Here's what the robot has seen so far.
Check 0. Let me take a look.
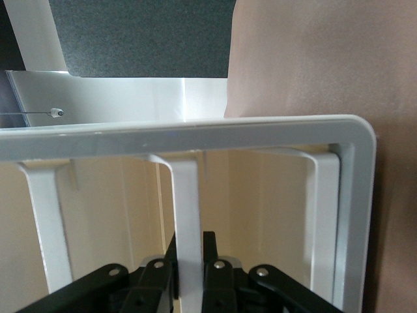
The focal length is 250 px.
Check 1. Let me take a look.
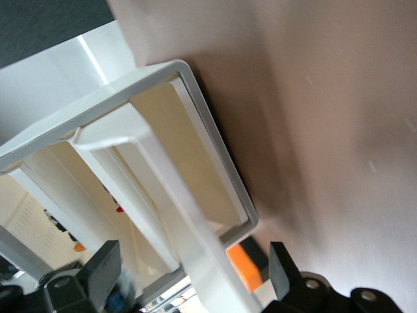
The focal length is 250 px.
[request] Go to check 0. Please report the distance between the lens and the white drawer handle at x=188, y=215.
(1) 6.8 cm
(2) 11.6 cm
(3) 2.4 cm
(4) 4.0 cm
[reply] (2) 11.6 cm
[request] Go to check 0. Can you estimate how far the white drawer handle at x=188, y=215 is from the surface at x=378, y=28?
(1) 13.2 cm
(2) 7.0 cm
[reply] (1) 13.2 cm
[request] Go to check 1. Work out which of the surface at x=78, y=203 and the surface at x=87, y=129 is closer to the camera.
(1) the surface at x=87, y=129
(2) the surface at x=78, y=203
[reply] (1) the surface at x=87, y=129
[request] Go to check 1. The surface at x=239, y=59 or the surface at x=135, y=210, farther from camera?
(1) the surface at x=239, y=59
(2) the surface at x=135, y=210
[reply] (2) the surface at x=135, y=210
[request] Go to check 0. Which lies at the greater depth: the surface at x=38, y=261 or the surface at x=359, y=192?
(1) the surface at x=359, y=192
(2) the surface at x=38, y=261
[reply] (2) the surface at x=38, y=261
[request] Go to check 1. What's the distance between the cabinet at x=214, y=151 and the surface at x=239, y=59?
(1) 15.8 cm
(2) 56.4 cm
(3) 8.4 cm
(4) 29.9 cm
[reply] (1) 15.8 cm
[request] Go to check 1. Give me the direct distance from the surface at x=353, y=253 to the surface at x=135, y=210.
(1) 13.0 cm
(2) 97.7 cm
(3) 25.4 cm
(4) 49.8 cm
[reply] (3) 25.4 cm
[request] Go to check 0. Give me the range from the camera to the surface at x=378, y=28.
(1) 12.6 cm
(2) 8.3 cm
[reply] (1) 12.6 cm
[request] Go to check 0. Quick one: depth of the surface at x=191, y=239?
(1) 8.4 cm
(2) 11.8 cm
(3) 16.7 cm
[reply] (2) 11.8 cm
